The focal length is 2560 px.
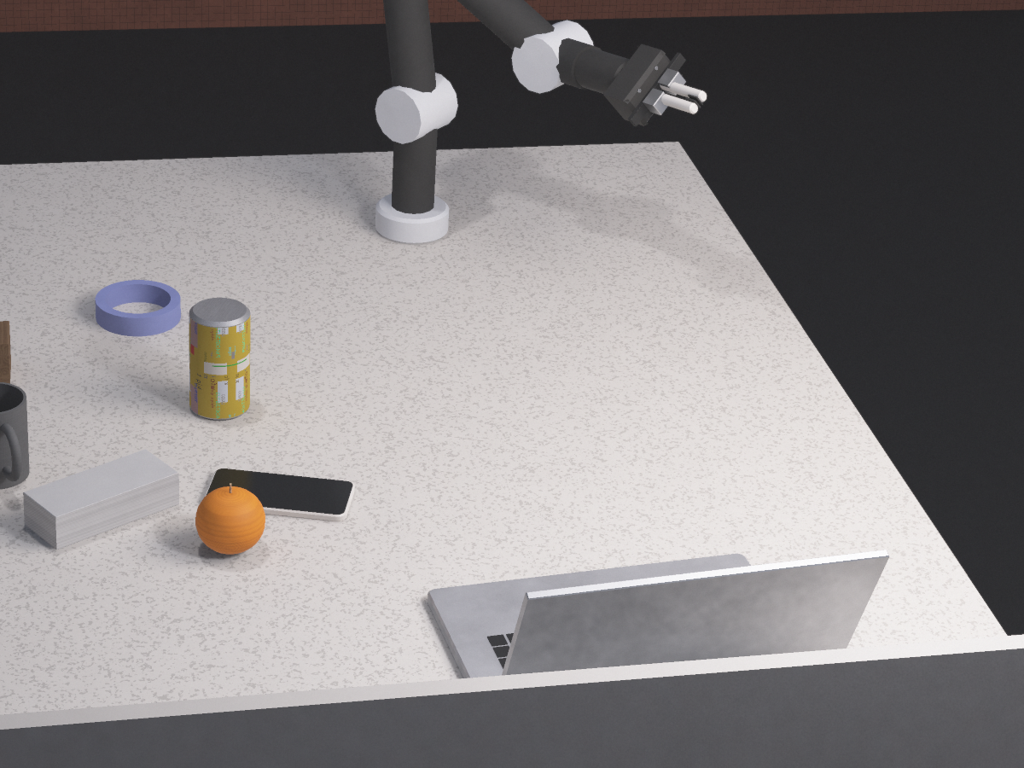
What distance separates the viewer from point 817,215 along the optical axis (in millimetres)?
5533

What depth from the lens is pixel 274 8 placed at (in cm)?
632.1

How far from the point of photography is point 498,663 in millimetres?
2406

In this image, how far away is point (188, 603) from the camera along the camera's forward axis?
97.87 inches

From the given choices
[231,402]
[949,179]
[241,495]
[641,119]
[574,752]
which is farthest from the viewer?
[949,179]

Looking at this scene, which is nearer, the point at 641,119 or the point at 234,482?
the point at 234,482

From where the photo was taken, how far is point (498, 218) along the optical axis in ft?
10.839

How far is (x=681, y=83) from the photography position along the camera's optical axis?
2.973 meters

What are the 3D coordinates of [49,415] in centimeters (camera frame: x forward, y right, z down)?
(279.2, -50.5, 3.4)

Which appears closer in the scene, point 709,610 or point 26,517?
point 709,610

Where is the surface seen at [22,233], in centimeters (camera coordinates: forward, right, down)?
(318.6, -60.9, -18.7)

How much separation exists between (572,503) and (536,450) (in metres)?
0.115

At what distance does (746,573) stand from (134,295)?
1.075 metres

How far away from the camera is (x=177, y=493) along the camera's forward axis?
8.652ft

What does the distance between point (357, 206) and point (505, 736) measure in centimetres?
129.5

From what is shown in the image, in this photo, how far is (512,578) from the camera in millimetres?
2558

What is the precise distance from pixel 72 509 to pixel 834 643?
769 millimetres

